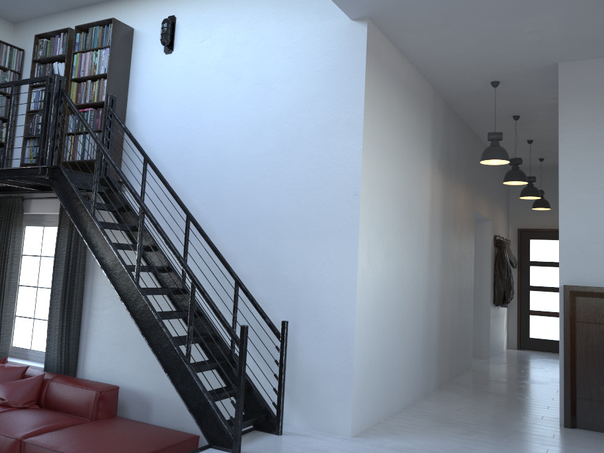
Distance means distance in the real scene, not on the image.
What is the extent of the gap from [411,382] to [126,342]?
9.11 ft

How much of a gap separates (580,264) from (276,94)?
122 inches

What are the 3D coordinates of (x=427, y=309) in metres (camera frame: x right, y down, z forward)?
(1.32, 0.88, 6.28)

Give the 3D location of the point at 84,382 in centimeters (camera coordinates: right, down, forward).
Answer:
(-201, 144, 546)

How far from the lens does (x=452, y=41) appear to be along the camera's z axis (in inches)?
203

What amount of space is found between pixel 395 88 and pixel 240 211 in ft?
6.00

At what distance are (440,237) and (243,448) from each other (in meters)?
3.59

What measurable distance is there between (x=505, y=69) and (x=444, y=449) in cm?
361

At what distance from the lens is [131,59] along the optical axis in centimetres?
594

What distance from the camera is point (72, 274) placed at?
590 centimetres

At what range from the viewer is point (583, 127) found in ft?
17.7

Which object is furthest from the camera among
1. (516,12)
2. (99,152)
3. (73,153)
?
(73,153)

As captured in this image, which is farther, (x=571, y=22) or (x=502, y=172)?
(x=502, y=172)

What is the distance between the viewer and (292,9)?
508cm

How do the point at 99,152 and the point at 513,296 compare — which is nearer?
the point at 99,152

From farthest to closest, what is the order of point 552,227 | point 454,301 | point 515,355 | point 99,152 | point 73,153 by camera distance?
point 552,227
point 515,355
point 454,301
point 73,153
point 99,152

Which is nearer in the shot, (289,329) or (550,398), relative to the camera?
(289,329)

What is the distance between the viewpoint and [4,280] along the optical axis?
250 inches

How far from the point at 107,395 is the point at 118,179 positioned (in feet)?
6.73

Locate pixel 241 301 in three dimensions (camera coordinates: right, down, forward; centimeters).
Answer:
(-52, 64, 505)

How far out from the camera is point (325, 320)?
4.68 metres

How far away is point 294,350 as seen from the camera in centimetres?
478

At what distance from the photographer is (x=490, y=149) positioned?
19.9 ft
